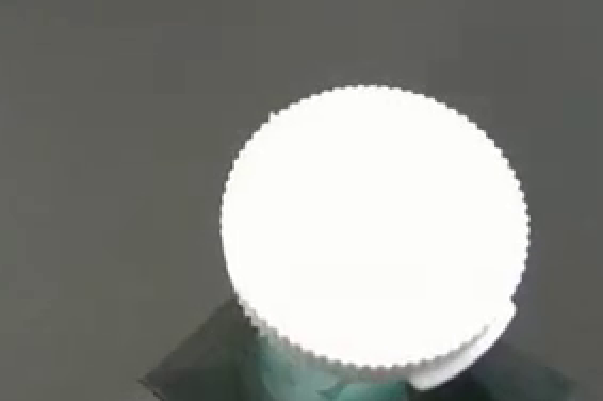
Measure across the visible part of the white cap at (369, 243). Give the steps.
Actual size ≈ 2.8 cm
Edges: (338, 370), (408, 93)
Size in the image = √((408 − 338)² + (370 − 93)²) = 286 px
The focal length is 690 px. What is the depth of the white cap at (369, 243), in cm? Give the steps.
Depth = focal length × actual size / size in the image = 690 × 2.8 / 286 = 6.8 cm
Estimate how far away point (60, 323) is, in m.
0.153
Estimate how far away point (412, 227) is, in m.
0.063
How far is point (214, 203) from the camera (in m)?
0.166
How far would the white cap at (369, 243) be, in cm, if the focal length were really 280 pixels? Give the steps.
Depth = focal length × actual size / size in the image = 280 × 2.8 / 286 = 2.7 cm
